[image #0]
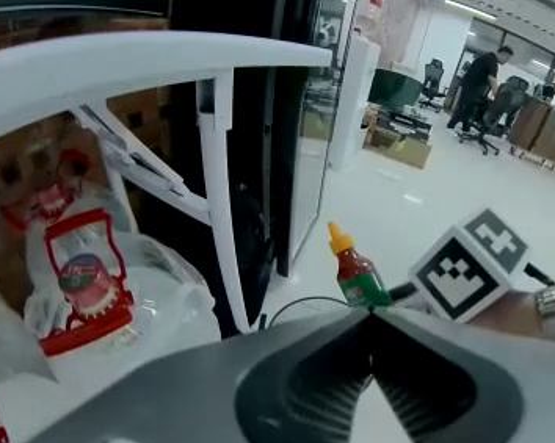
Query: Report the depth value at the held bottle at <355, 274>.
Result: The z-distance from the camera to the held bottle at <355, 274> is 0.279 m.
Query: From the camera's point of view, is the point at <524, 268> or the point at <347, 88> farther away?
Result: Comparing the point at <524, 268> and the point at <347, 88>, the more distant object is the point at <347, 88>.
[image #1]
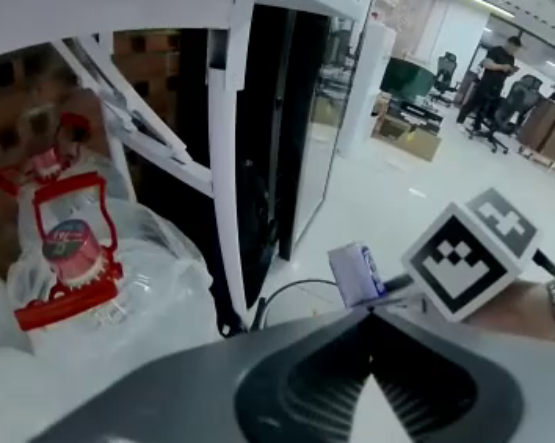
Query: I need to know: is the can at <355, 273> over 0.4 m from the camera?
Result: no
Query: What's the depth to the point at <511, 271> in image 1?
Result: The camera is separated from the point at <511, 271> in image 1 by 0.091 m.
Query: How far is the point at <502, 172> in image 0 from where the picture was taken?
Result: Relative to the camera, the point at <502, 172> in image 0 sits at a depth of 1.865 m.
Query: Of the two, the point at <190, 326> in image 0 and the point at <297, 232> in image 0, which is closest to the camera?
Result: Comparing how far the point at <190, 326> in image 0 and the point at <297, 232> in image 0 are from the camera, the nearer is the point at <190, 326> in image 0.
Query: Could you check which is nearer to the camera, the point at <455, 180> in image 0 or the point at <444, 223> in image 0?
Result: Of the point at <455, 180> in image 0 and the point at <444, 223> in image 0, nearest the camera position is the point at <444, 223> in image 0.
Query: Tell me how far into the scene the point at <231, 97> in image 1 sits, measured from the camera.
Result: The estimated depth of the point at <231, 97> in image 1 from the camera is 0.252 m.
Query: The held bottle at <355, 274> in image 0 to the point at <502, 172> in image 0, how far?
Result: The held bottle at <355, 274> in image 0 and the point at <502, 172> in image 0 sit about 2.983 m from each other.
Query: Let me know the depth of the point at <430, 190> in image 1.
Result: In camera coordinates, the point at <430, 190> in image 1 has a depth of 1.317 m.
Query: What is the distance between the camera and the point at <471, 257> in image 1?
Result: In camera coordinates, the point at <471, 257> in image 1 has a depth of 0.113 m.
